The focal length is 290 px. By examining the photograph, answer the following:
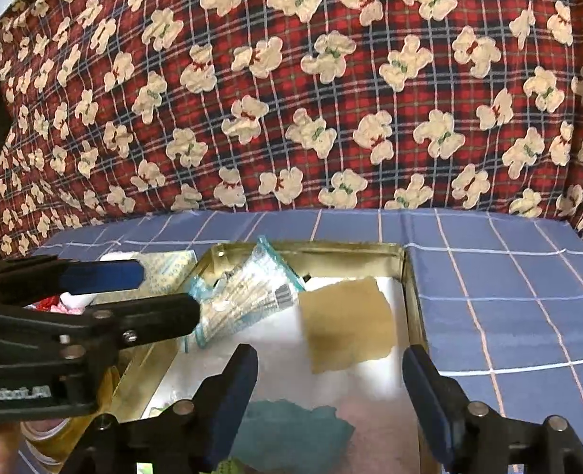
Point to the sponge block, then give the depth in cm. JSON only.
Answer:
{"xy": [349, 327], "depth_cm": 18.6}

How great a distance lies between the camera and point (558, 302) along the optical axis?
21.3cm

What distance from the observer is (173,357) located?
0.220m

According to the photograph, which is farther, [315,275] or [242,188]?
[242,188]

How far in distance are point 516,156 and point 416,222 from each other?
20.2 centimetres

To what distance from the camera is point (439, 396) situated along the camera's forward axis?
7.1cm

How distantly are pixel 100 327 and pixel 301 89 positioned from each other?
0.381m

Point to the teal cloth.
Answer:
[297,441]

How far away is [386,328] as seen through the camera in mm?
183

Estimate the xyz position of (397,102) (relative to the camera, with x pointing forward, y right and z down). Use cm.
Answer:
(36.0, 14.1, -19.3)

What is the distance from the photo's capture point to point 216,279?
0.307 meters

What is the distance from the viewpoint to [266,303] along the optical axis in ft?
0.823

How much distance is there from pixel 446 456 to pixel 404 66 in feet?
1.375

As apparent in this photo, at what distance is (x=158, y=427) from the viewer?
0.211 feet

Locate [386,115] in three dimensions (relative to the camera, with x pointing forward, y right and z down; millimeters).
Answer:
(374, 128, -175)

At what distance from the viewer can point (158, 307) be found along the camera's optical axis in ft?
0.356

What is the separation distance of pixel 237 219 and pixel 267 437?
36.6cm

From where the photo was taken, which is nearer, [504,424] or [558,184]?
[504,424]

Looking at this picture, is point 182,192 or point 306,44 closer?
point 306,44
